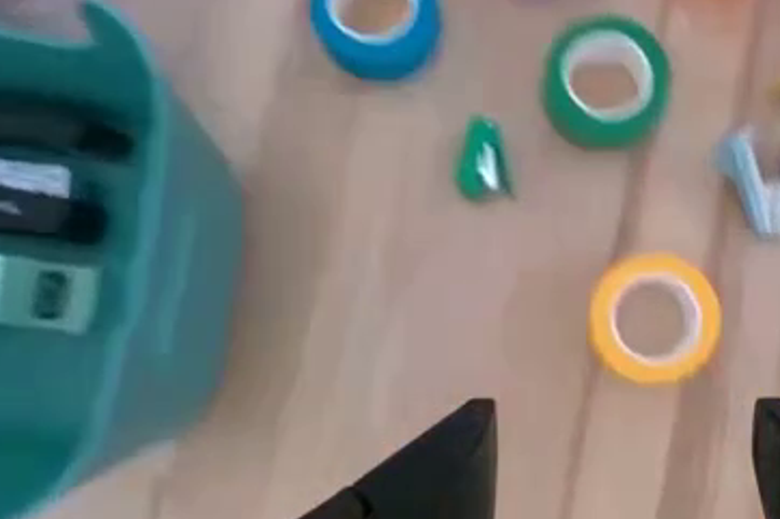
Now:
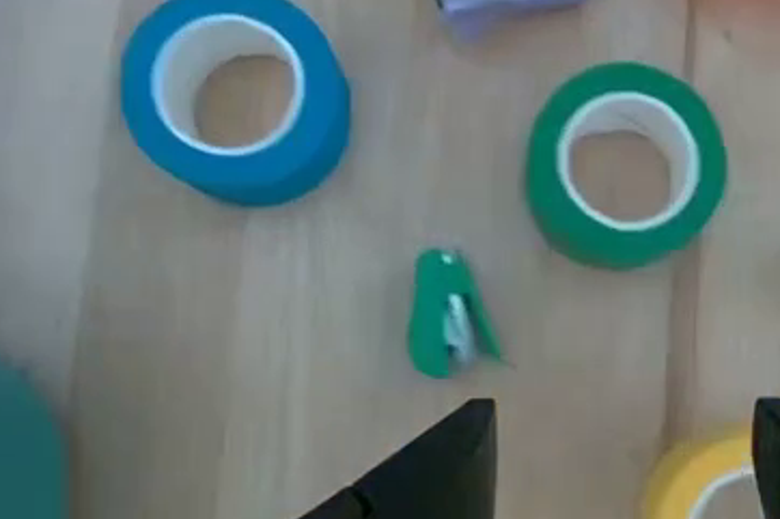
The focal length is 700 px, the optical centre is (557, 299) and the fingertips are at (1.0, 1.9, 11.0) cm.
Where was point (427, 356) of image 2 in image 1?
[468, 184]
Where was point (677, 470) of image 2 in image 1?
[613, 272]
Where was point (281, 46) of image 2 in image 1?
out of view
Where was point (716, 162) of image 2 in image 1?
[664, 85]
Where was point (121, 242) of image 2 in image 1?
[290, 91]
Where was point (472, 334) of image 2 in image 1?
[497, 175]
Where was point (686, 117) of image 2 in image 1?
[648, 55]
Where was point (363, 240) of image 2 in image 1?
[437, 110]
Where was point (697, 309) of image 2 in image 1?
[644, 181]
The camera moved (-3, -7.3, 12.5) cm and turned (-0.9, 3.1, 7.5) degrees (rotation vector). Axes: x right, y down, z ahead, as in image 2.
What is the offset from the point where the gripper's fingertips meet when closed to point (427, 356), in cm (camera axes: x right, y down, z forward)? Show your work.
In image 1: (468, 184)
Lens distortion: small
Without the rotation = (468, 184) rotated by (0.9, -3.1, -7.5) degrees = (414, 187)
Shift in y = 187 - 356 = -169 px
Pixels from centre = 187 - 299 = -112 px
Depth = (focal length × move down - pixels from centre × move ahead) / shift = (700 × (-7.3) - (-112) × 12.5) / (-169) = (-5110 - (-1400)) / (-169) = -3710 / (-169) = 22.0 cm
Right of the camera = (x - centre x) × depth / focal length = (427 - 557) × 22.0 / 700 = -4.1 cm
Down from the camera = (y - centre y) × depth / focal length = (356 - 299) × 22.0 / 700 = 1.8 cm
Offset = (right, down, depth) - fingertips = (-4.1, 1.8, 22.0) - (1.0, 1.9, 11.0) = (-5.1, -0.1, 11.0) cm
Between the fingers? no
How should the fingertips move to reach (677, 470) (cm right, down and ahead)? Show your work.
In image 1: (613, 272)
Lens distortion: small
Without the rotation = (613, 272) rotated by (0.9, -3.1, -7.5) degrees = (570, 257)
Shift in y = 257 - 470 = -213 px
Pixels from centre = 257 - 299 = -42 px
Depth = (focal length × move down - pixels from centre × move ahead) / shift = (700 × (-7.3) - (-42) × 12.5) / (-213) = (-5110 - (-525)) / (-213) = -4585 / (-213) = 21.5 cm
Right of the camera = (x - centre x) × depth / focal length = (677 - 557) × 21.5 / 700 = 3.7 cm
Down from the camera = (y - centre y) × depth / focal length = (470 - 299) × 21.5 / 700 = 5.3 cm
Offset = (right, down, depth) - fingertips = (3.7, 5.3, 21.5) - (1.0, 1.9, 11.0) = (2.7, 3.4, 10.5) cm
Between the fingers? no
